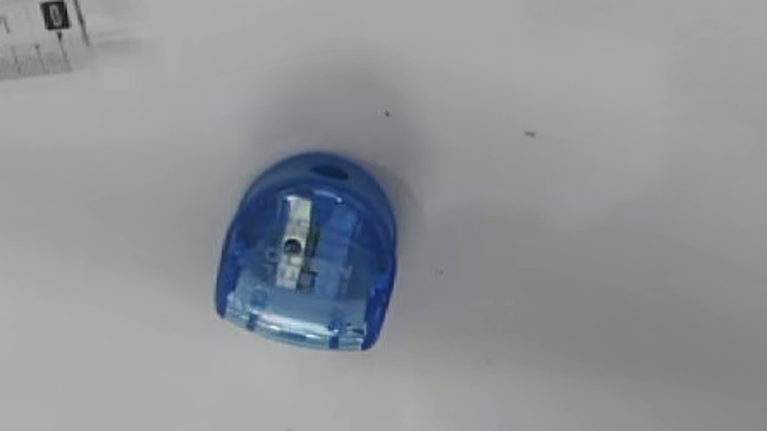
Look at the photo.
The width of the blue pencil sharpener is 3 cm.
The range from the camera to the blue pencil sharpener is 17 cm.
